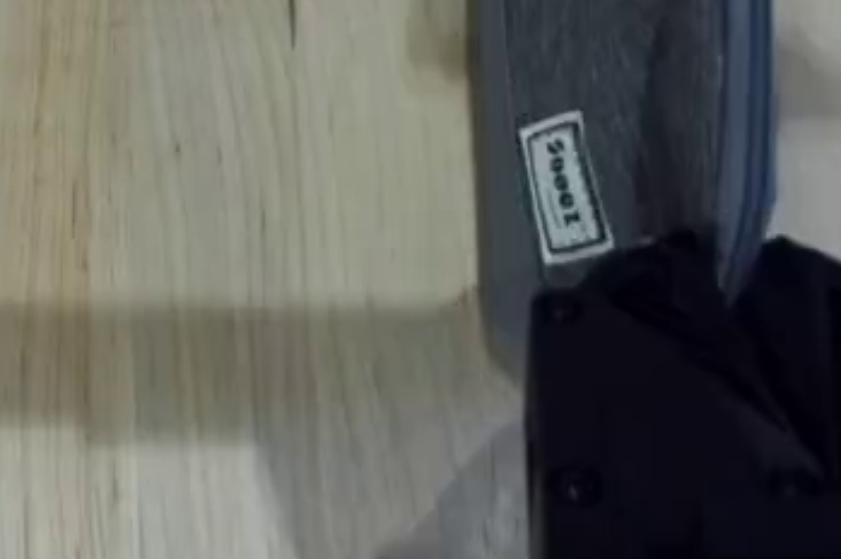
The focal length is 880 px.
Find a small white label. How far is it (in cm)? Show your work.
Location: (565, 186)
Endpoints: (544, 120), (579, 258)
Size in pixels = √((579 − 544)² + (258 − 120)²) = 142 px
True size ≈ 3.8 cm
Depth = focal length × true size ÷ size in pixels = 880 × 3.8 ÷ 142 = 23.5 cm
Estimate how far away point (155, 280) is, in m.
0.236
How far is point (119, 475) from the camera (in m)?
0.223
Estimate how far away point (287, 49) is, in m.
0.260
